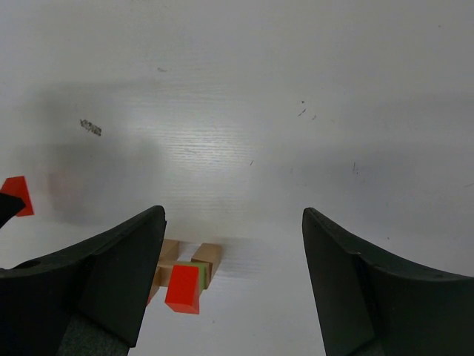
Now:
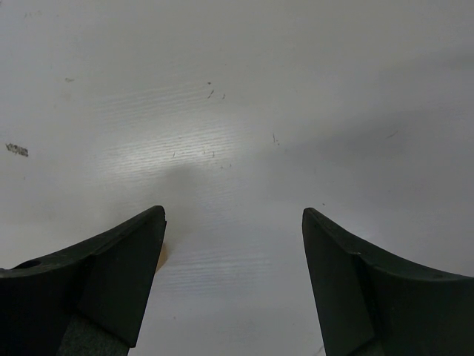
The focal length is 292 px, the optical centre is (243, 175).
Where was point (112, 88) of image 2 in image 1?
[204, 86]
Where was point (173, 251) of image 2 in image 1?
[229, 256]
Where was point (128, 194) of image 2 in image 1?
[196, 192]
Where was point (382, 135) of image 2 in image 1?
[459, 182]
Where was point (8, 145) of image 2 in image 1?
[82, 121]
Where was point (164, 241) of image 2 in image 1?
[222, 245]
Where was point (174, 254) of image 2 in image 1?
[229, 259]
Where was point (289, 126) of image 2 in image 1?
[372, 157]
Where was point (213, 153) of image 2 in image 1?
[292, 168]
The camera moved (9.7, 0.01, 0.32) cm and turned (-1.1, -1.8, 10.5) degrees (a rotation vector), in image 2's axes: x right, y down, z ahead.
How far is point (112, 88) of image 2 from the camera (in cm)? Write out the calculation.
Same point in image 1: (204, 86)
Lens distortion: small
Without the rotation = (204, 86) rotated by (1.1, 1.8, -10.5) degrees = (197, 88)
Shift in x = 197 − 112 = 85 px
Pixels from centre = 197 − 243 = -46 px
Depth = (focal length × move right − pixels from centre × move ahead) / shift = (292 × 9.7 − (-46) × 0.32) / 85 = (2832.4 − (-14.72)) / 85 = 2847.12 / 85 = 33.5 cm
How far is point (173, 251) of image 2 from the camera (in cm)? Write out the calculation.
Same point in image 1: (229, 256)
Lens distortion: small
Without the rotation = (229, 256) rotated by (1.1, 1.8, -10.5) degrees = (253, 250)
Shift in x = 253 − 173 = 80 px
Pixels from centre = 253 − 243 = 10 px
Depth = (focal length × move right − pixels from centre × move ahead) / shift = (292 × 9.7 − 10 × 0.32) / 80 = (2832.4 − 3.2) / 80 = 2829.2 / 80 = 35.4 cm
